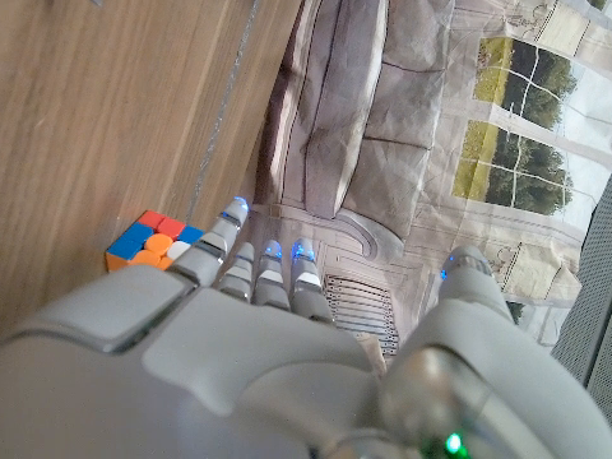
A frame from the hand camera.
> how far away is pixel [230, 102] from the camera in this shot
~37.5 cm
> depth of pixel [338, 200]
~64.7 cm
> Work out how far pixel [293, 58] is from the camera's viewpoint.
~63.2 cm
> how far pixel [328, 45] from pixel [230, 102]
~39.5 cm
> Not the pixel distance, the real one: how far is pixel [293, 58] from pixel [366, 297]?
~50.7 cm
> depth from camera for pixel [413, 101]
~64.0 cm
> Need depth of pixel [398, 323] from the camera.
~63.3 cm
